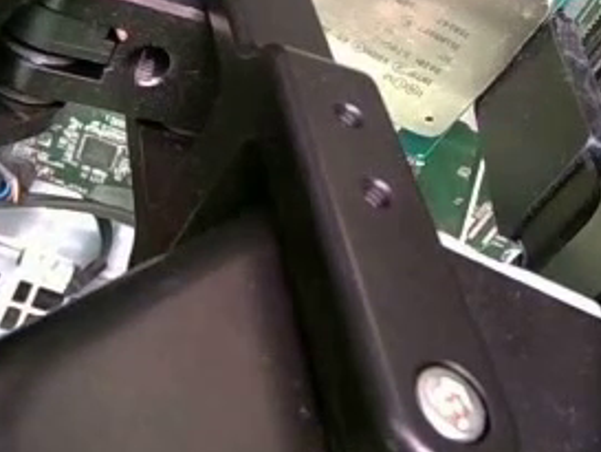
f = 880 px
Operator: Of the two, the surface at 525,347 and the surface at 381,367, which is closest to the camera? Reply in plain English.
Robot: The surface at 381,367 sits closer.
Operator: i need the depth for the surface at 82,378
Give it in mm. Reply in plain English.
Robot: That's 63 millimetres.
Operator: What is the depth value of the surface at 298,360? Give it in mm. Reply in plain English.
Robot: Looks like 73 millimetres.
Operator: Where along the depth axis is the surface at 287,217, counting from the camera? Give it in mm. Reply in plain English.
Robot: 82 millimetres or so.
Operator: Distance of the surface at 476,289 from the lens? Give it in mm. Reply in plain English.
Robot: I'd estimate 91 millimetres.
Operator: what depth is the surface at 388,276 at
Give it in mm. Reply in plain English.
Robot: The surface at 388,276 sits about 74 millimetres away.
